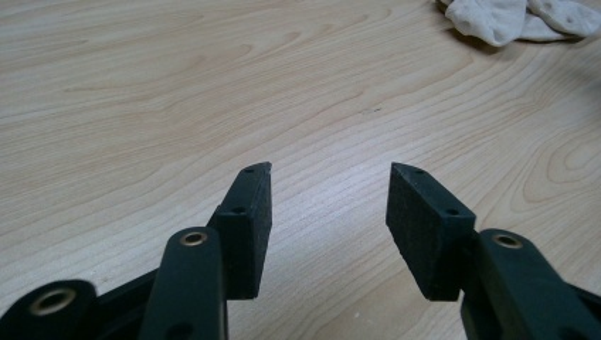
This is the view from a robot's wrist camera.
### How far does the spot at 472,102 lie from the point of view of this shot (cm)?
24.7 cm from the camera.

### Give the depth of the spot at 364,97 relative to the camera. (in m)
Looks like 0.239 m.

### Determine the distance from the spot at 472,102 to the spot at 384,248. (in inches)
Just about 6.2 in.

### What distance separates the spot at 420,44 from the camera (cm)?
Somewhere near 29.3 cm.

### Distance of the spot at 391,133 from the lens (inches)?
That's 8.5 in.

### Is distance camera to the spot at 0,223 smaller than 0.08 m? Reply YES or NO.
NO

